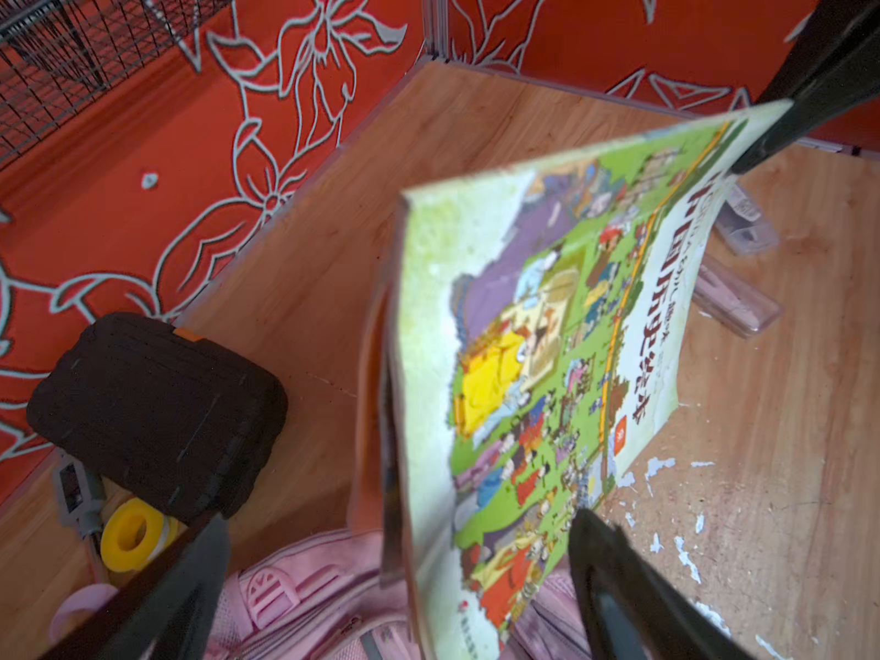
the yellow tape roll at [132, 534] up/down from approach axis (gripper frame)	Down 23.7 centimetres
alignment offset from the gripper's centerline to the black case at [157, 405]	Left 22.6 centimetres, then down 14.2 centimetres
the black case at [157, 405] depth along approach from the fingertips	22.5 centimetres
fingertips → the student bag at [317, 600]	24.6 centimetres
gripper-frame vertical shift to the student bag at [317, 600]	Down 21.7 centimetres
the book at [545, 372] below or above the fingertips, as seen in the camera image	Above
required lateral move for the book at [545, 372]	Right
